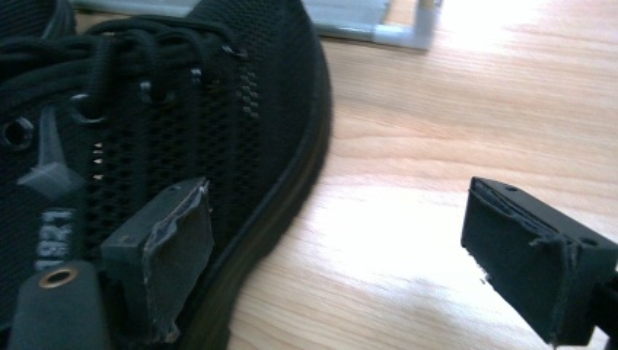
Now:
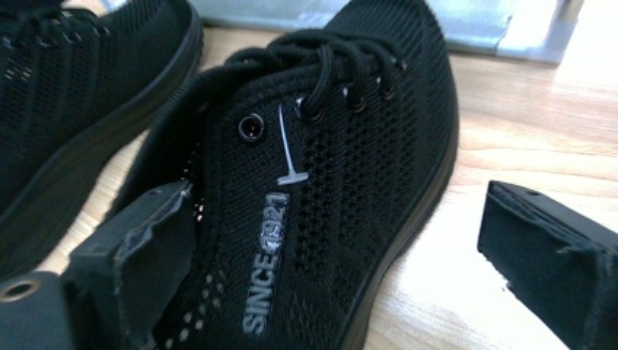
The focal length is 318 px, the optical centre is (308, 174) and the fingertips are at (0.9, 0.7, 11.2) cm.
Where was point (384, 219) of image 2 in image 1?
[217, 223]
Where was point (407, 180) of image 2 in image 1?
[249, 178]
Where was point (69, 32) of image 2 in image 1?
out of view
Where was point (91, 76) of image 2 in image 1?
out of view
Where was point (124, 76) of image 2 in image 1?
out of view
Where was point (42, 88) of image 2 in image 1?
out of view
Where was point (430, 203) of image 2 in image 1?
[294, 198]
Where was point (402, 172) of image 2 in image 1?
[241, 170]
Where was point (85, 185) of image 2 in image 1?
out of view
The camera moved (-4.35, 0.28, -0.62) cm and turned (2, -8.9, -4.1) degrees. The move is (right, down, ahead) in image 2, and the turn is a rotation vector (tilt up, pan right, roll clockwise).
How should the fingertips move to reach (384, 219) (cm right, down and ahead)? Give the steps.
Same point in image 1: (217, 223)
Lens distortion: small
With the camera's turn undone = (217, 223) rotated by (-2, 8.9, 4.1) degrees = (265, 228)
Disparity in x = 265 - 384 = -119 px
Pixels from centre = 265 - 308 = -43 px
Depth = (focal length × move right - pixels from centre × move ahead) / disparity = (318 × (-4.35) - (-43) × (-0.62)) / (-119) = (-1383.3 - 26.66) / (-119) = -1409.96 / (-119) = 11.8 cm
Right of the camera = (x - centre x) × depth / focal length = (384 - 308) × 11.8 / 318 = 2.8 cm
Down from the camera = (y - centre y) × depth / focal length = (219 - 174) × 11.8 / 318 = 1.7 cm
Offset = (right, down, depth) - fingertips = (2.8, 1.7, 11.8) - (0.9, 0.7, 11.2) = (1.9, 1.0, 0.6) cm
Would closing now pinch that exact spot? maybe
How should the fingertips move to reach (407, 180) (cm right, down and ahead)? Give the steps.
Same point in image 1: (249, 178)
Lens distortion: small
With the camera's turn undone = (249, 178) rotated by (-2, 8.9, 4.1) degrees = (298, 187)
Disparity in x = 298 - 407 = -109 px
Pixels from centre = 298 - 308 = -10 px
Depth = (focal length × move right - pixels from centre × move ahead) / disparity = (318 × (-4.35) - (-10) × (-0.62)) / (-109) = (-1383.3 - 6.2) / (-109) = -1389.5 / (-109) = 12.7 cm
Right of the camera = (x - centre x) × depth / focal length = (407 - 308) × 12.7 / 318 = 4.0 cm
Down from the camera = (y - centre y) × depth / focal length = (180 - 174) × 12.7 / 318 = 0.2 cm
Offset = (right, down, depth) - fingertips = (4.0, 0.2, 12.7) - (0.9, 0.7, 11.2) = (3.1, -0.5, 1.5) cm
Would closing now pinch that exact spot? no
